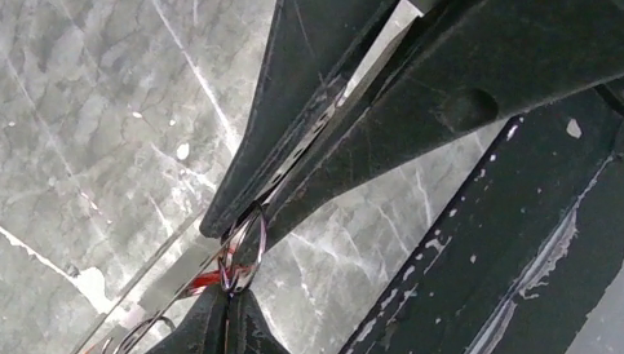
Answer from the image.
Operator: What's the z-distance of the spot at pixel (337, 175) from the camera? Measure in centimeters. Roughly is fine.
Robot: 11 centimeters
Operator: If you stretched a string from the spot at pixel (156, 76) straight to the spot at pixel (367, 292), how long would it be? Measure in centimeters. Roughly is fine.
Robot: 16 centimeters
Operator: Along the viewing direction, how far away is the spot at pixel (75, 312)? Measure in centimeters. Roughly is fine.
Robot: 26 centimeters
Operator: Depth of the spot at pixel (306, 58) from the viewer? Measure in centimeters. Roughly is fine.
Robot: 10 centimeters
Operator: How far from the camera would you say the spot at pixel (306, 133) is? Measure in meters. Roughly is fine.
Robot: 0.11 meters
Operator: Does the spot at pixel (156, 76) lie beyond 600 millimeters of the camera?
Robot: no
